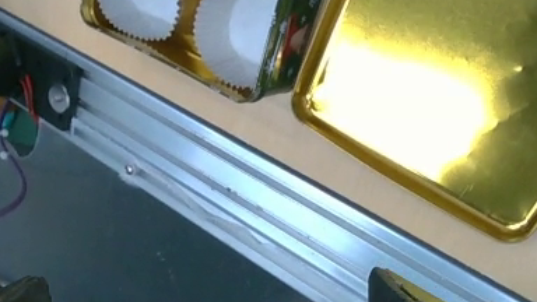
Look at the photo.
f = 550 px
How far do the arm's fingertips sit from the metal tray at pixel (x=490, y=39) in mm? Roughly 253 mm
